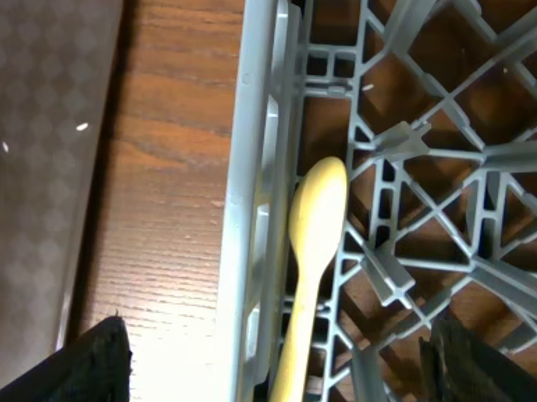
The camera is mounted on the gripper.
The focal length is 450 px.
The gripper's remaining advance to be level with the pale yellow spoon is 12 centimeters.
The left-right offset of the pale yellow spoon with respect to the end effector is 2 centimeters right.
